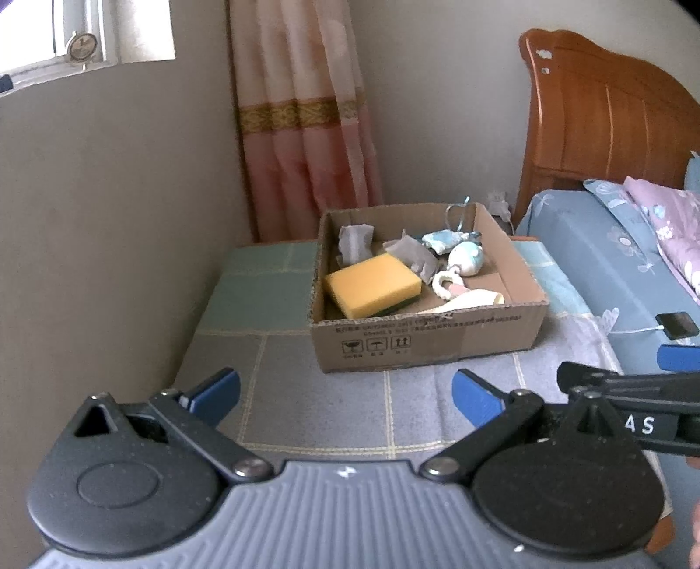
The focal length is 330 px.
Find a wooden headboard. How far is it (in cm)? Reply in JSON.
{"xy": [584, 89], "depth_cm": 76.6}
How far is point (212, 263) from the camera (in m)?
0.533
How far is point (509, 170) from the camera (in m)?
1.130
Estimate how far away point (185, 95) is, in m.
0.403
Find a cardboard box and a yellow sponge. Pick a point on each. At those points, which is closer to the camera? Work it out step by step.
Cardboard box: at (404, 338), depth ≈ 31.7 cm
Yellow sponge: at (377, 285), depth ≈ 38.3 cm
Comparison: 31.7 < 38.3
Answer: cardboard box
